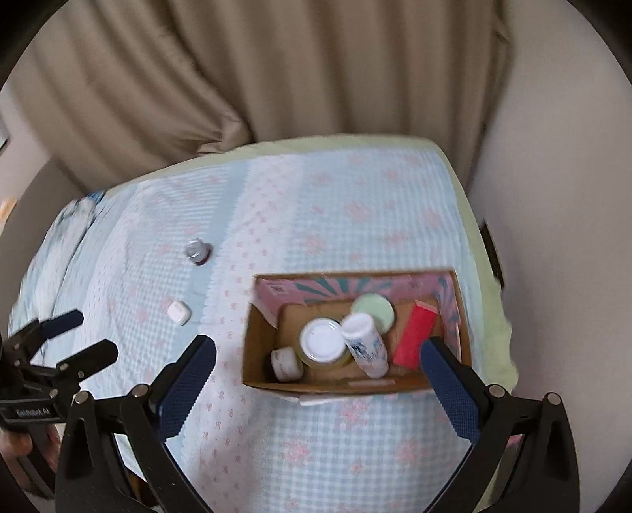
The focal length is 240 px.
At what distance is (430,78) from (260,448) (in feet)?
3.399

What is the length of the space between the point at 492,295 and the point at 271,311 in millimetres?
442

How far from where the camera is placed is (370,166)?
0.600 meters

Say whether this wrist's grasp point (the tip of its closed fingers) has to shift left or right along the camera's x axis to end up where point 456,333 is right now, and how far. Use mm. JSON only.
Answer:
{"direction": "right", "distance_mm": 210}

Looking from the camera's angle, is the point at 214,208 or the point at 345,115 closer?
the point at 214,208

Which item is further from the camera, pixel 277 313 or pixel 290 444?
pixel 277 313

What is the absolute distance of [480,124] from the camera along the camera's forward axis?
557mm

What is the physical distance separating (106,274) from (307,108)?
894 mm

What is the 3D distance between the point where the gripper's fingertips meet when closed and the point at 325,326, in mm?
255

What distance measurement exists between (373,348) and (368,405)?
0.112m

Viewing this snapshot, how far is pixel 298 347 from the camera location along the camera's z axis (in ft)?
1.292

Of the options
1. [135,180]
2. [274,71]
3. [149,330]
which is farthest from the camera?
[135,180]

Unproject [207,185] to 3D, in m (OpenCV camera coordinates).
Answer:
(-0.337, -0.256, 0.683)

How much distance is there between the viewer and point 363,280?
0.365 metres

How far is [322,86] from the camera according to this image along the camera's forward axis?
612 mm

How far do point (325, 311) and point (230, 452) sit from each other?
12.87 inches

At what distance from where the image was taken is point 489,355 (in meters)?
0.336

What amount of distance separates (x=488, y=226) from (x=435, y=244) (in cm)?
40.6

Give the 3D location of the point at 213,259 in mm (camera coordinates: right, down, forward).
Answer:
(-240, -16, 537)

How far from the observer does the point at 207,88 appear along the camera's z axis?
1.828 ft

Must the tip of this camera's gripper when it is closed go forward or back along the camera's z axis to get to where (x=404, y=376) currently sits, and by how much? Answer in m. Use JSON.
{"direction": "forward", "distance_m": 0.205}

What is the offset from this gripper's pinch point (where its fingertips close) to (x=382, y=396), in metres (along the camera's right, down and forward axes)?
(0.109, 0.175, 0.210)

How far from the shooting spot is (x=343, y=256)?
1.571 ft

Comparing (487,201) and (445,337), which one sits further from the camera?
(487,201)

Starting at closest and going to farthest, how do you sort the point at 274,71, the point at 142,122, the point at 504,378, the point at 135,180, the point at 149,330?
the point at 504,378, the point at 149,330, the point at 274,71, the point at 142,122, the point at 135,180

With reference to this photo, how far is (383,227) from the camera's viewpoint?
49.8cm

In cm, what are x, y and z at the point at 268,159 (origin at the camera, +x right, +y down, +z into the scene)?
(-14.0, -32.6, 68.0)
